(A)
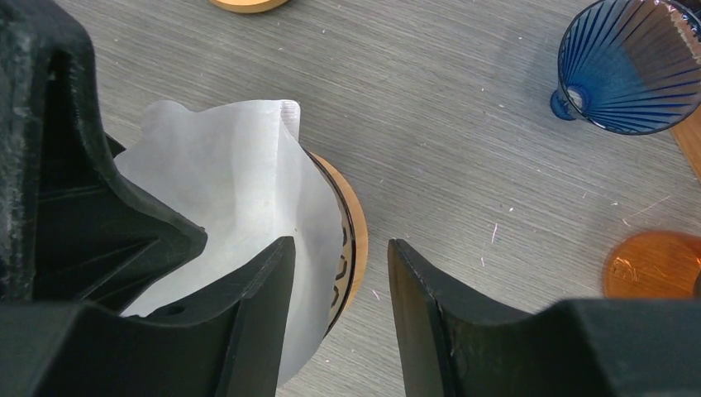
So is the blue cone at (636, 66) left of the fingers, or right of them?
Right for the blue cone at (636, 66).
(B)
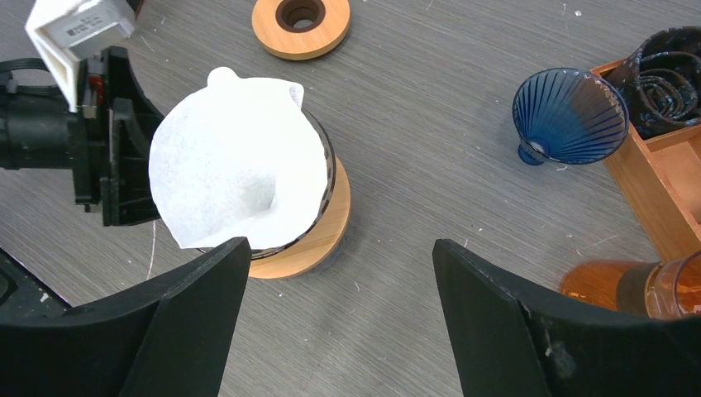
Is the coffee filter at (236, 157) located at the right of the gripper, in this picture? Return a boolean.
False
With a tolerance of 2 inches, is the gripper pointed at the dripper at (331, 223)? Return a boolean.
False
